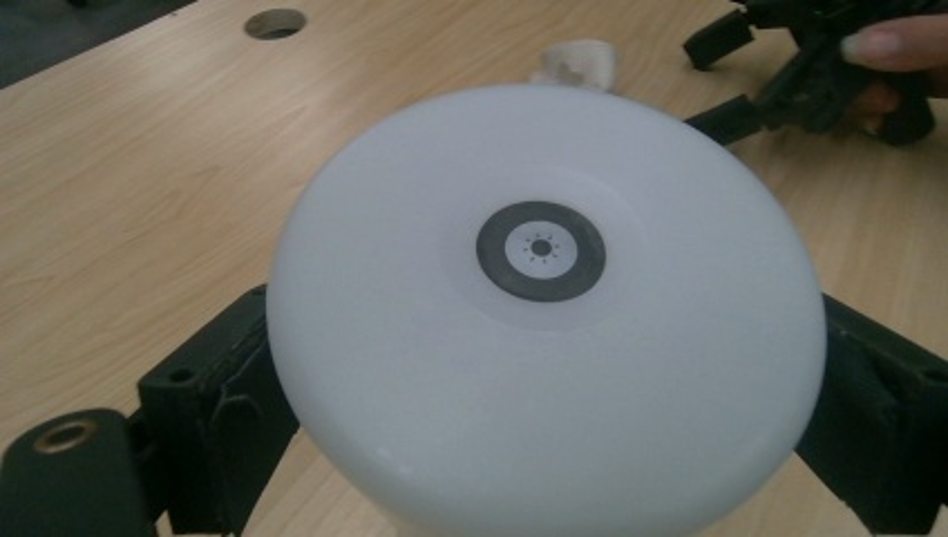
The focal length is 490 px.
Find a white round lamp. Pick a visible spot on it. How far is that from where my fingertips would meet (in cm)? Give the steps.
Where the fingertips would meet: pixel (515, 300), depth ≈ 11.4 cm
White round lamp: pixel (544, 307), depth ≈ 6.3 cm
Forward = object depth − fingertip depth = 6.3 − 11.4 = -5.1 cm
Right of the fingertips ≈ 0.0 cm
Down from the fingertips ≈ -0.2 cm
Total distance = √(forward² + right² + down²) = √((-5.1)² + 0.0² + (-0.2)²) = 5.1 cm
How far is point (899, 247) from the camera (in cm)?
25.7
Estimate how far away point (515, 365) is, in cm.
5.9
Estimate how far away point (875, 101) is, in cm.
27.2
